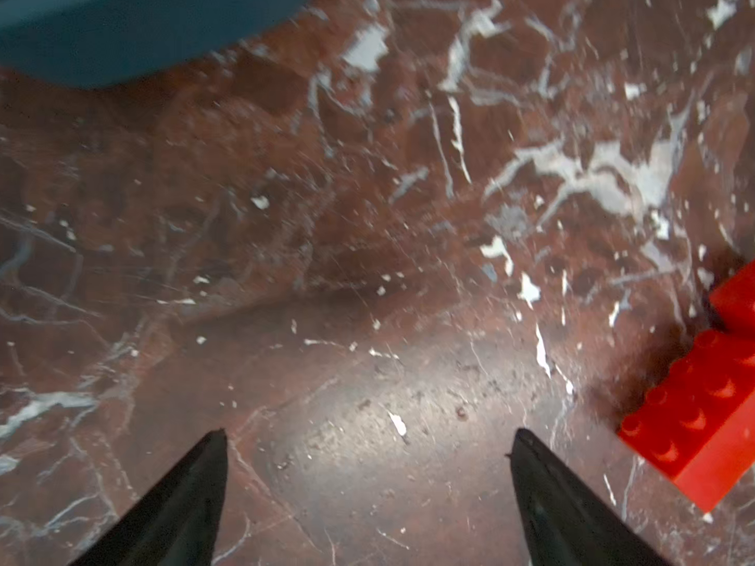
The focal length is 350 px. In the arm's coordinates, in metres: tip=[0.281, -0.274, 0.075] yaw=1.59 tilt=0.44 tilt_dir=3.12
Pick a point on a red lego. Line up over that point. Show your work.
Red lego: pixel (711, 417)
Spot straight below the gripper: (362, 366)
Offset right in the image ≈ 0.137 m
Offset up in the image ≈ -0.013 m
Image right, in the arm's axes = (cos(yaw), sin(yaw)) = (cos(1.59), sin(1.59)) = (-0.019, 1.000)
Image up, in the arm's axes = (-sin(yaw), cos(yaw)) = (-1.000, -0.019)
Move = offset right × image right + offset up × image up = 0.137 × (-0.019, 1.000) + (-0.013) × (-1.000, -0.019) = (0.010, 0.137) m
Target = tip + move = (0.281, -0.274) + (0.010, 0.137) = (0.291, -0.137) m
Distance to move = √(0.010² + 0.137²) = 0.137 m
Lined up to begin with (within 0.02 m)? 0.137 ≥ 0.02, so no
